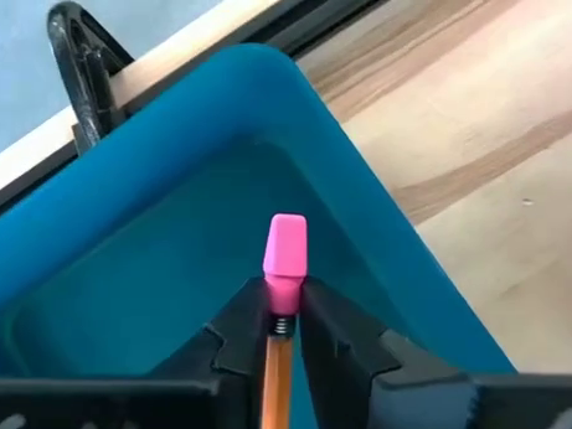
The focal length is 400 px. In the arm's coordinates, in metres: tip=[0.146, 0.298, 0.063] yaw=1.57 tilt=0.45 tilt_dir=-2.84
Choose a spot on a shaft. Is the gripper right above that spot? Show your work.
Shaft: at (276, 371)
Where the gripper would land: (289, 296)
Offset right in the image ≈ -0.003 m
Offset up in the image ≈ -0.017 m
Image right, in the arm's axes = (cos(yaw), sin(yaw)) = (cos(1.57), sin(1.57)) = (0.001, 1.000)
Image up, in the arm's axes = (-sin(yaw), cos(yaw)) = (-1.000, 0.001)
Move = offset right × image right + offset up × image up = -0.003 × (0.001, 1.000) + (-0.017) × (-1.000, 0.001) = (0.017, -0.003) m
New position = tip + move = (0.146, 0.298) + (0.017, -0.003) = (0.163, 0.295) m
Distance to move = √(0.017² + (-0.003)²) = 0.017 m
Lined up (within 0.02 m)? 0.017 < 0.02, so yes
